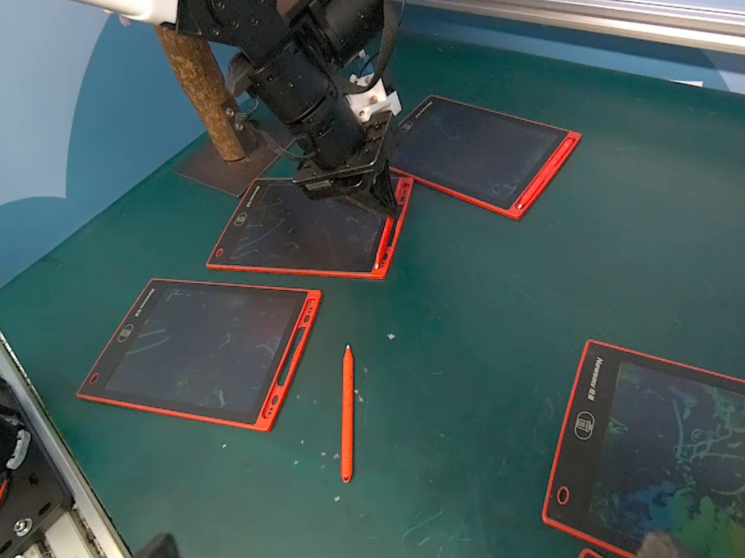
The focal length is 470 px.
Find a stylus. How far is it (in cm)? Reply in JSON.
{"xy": [349, 361], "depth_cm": 43.4}
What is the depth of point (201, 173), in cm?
67.5
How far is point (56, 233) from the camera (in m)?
0.65
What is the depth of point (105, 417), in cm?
45.8
